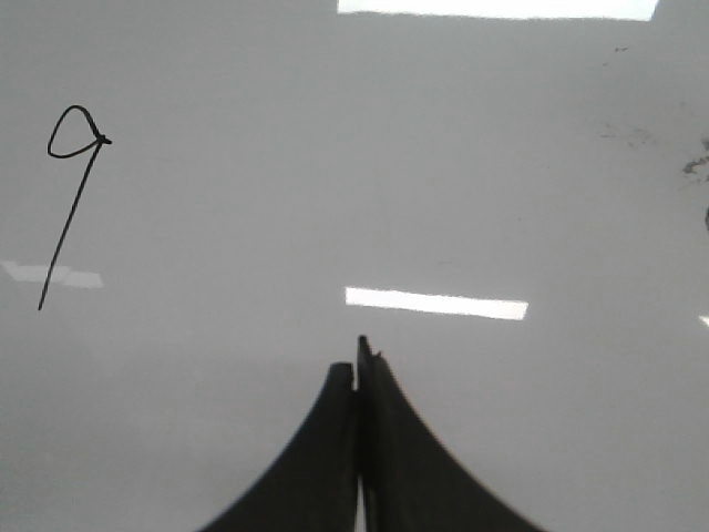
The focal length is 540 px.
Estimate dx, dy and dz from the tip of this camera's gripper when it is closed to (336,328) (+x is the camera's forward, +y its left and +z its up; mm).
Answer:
(217, 12, -14)

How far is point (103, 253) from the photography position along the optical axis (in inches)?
13.78

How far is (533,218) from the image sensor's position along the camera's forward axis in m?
0.335

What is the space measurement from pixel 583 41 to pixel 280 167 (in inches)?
8.18

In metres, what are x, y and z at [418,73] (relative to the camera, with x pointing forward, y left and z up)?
(0.352, -0.043, 0.115)

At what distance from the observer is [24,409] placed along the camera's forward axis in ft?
1.118

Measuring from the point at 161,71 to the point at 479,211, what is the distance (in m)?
0.227

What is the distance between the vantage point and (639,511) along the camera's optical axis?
1.010 ft

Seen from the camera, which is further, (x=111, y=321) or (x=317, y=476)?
(x=111, y=321)

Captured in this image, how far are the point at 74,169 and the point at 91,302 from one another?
0.289ft

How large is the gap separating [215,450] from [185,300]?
0.092 m

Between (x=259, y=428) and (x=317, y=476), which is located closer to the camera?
(x=317, y=476)

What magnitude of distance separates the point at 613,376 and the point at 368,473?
0.905 ft

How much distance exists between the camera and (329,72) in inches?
14.03

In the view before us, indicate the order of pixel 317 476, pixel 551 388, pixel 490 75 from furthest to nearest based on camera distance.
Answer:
pixel 490 75, pixel 551 388, pixel 317 476

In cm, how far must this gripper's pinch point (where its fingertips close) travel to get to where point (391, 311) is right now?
21.7

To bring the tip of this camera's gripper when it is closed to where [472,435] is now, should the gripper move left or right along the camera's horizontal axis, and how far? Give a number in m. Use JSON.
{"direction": "right", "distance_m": 0.068}

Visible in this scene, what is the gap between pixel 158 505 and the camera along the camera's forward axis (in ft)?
1.077

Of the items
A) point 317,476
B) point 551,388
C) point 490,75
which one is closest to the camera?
point 317,476

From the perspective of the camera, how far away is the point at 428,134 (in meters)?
0.346

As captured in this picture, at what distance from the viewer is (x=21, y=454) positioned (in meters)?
0.337

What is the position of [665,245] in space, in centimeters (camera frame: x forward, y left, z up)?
(32.8, -18.7, 0.5)

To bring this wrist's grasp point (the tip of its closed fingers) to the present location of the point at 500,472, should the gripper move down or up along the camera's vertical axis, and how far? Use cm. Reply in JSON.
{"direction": "down", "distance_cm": 9.4}

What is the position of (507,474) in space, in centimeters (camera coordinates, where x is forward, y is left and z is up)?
(31.6, -9.0, -12.7)

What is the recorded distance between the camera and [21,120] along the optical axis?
36.7 centimetres

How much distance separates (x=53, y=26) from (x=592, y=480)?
1.460 feet
